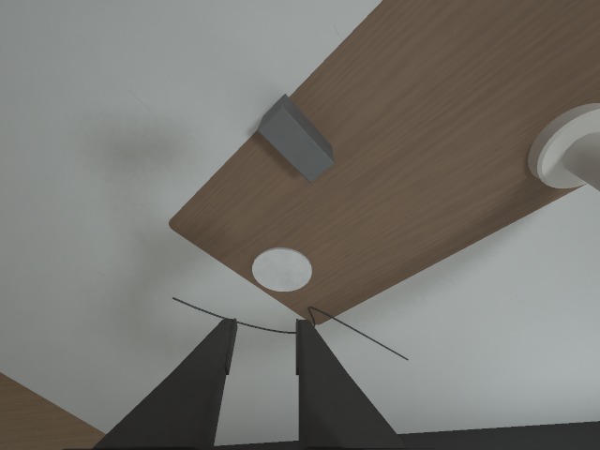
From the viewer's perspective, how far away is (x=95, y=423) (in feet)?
2.79

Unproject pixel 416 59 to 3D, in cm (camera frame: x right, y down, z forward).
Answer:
(11.2, -15.9, 28.0)

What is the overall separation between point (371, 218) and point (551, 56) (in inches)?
9.34

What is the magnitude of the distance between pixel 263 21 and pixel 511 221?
1.256ft

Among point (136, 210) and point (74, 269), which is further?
point (74, 269)

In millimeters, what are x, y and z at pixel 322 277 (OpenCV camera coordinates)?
(36, 82, 461)

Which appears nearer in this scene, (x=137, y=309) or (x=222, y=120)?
(x=222, y=120)

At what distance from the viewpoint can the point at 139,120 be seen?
0.32 meters

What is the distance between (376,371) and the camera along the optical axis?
0.63 metres

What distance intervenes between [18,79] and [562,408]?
117.5cm

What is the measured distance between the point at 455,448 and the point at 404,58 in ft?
3.14

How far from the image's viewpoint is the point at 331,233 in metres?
0.41

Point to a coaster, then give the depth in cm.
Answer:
(281, 269), 44.8 cm

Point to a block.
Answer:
(296, 139)

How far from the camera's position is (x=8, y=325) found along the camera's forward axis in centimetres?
56.7

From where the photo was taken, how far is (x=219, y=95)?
30.5 centimetres

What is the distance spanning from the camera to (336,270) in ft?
1.48

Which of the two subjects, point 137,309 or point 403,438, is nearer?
point 137,309

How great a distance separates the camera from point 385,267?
445mm
